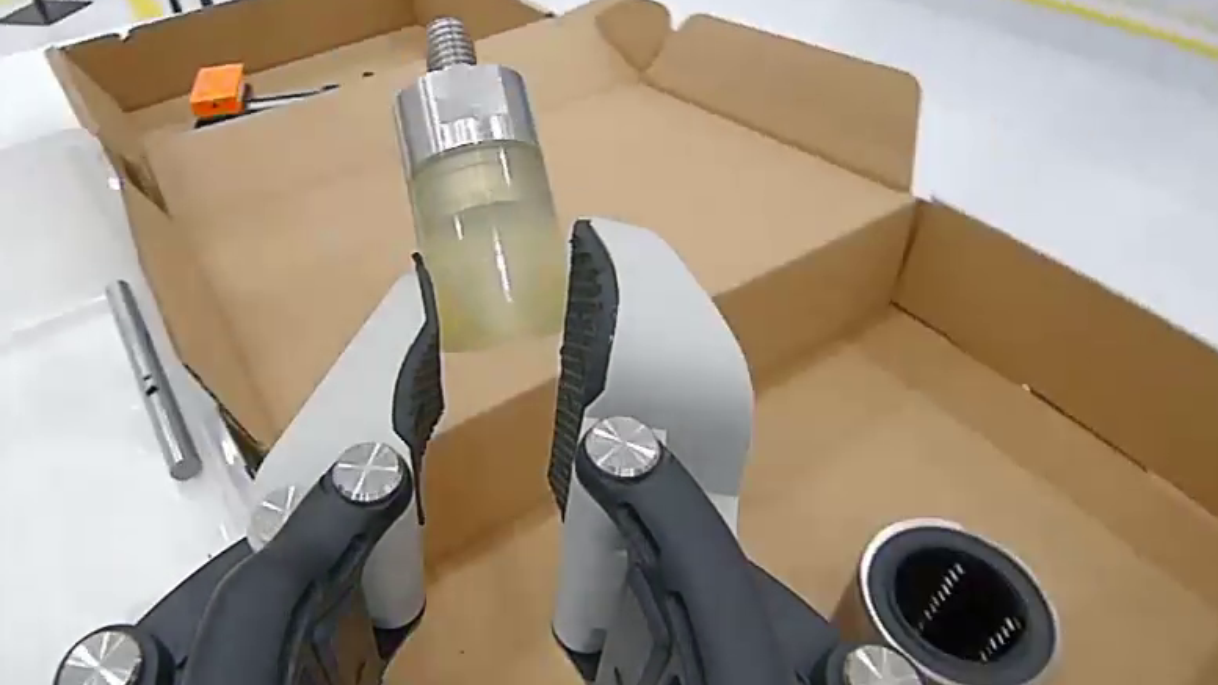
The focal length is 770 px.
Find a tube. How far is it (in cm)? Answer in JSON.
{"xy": [957, 621], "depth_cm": 21.6}
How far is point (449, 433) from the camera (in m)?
0.27
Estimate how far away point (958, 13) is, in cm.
224.4
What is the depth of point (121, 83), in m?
0.60
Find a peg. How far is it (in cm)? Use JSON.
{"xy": [477, 187], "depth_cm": 12.0}
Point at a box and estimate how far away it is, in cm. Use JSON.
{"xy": [1157, 400], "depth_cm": 29.0}
